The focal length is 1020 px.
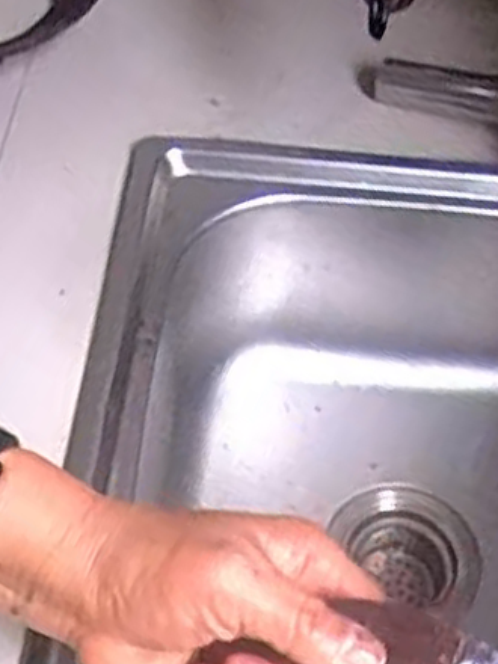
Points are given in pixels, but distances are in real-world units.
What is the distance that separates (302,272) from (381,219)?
0.07 metres

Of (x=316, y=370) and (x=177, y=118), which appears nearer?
(x=177, y=118)

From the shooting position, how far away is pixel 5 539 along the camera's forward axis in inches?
13.95

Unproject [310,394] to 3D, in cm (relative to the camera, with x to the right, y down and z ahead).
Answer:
(4.8, 4.9, 80.2)

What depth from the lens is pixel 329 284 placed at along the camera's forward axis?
772 mm

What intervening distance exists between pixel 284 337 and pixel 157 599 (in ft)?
1.55

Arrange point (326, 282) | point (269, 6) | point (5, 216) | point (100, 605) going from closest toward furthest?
point (100, 605), point (5, 216), point (326, 282), point (269, 6)

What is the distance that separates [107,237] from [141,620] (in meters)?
0.38

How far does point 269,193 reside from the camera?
68.9 cm

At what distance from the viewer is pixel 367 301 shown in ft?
2.62

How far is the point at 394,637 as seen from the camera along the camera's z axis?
1.119ft

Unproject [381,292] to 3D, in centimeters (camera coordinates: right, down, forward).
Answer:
(10.2, -3.1, 79.2)

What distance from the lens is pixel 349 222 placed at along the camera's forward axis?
2.360ft

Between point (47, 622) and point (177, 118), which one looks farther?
point (177, 118)

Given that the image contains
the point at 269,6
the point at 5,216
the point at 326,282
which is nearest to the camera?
the point at 5,216

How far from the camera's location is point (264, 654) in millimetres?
352

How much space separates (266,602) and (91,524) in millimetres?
67

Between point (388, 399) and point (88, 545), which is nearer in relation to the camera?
point (88, 545)

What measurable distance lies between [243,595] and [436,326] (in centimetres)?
52.1

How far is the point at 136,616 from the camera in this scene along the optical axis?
338mm

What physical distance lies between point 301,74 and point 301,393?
273 millimetres

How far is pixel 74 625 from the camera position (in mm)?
357

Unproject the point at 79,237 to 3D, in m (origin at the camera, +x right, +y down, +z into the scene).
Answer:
(-0.113, -0.063, 0.677)
